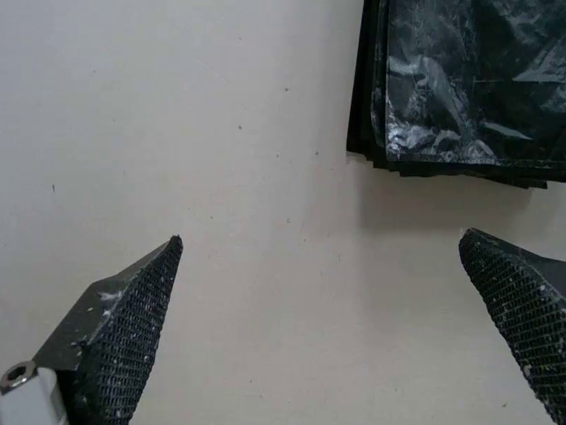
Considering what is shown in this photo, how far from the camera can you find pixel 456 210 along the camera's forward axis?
0.48 m

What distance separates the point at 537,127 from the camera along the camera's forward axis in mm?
369

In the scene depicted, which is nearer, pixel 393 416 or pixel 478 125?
pixel 478 125

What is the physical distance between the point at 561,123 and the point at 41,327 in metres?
0.69

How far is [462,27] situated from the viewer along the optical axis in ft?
1.21

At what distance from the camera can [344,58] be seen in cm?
44.5

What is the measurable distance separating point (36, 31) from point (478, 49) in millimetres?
531

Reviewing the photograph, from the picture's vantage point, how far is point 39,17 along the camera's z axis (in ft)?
1.44

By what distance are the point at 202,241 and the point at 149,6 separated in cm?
23.6

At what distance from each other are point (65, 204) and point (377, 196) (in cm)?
42.6

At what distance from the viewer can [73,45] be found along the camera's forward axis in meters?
0.44

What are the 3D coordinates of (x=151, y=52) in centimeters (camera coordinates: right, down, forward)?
(-16.7, -15.3, 44.5)

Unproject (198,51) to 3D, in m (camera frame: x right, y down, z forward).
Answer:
(-0.108, -0.154, 0.445)

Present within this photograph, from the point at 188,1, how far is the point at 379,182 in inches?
11.97

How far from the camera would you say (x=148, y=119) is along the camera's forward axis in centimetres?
45.8

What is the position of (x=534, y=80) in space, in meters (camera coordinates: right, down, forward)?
(0.271, -0.107, 0.363)

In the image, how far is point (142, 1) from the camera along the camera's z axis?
437 mm

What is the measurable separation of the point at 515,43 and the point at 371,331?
32.7cm

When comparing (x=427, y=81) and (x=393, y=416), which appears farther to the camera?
(x=393, y=416)

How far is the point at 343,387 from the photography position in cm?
52.0
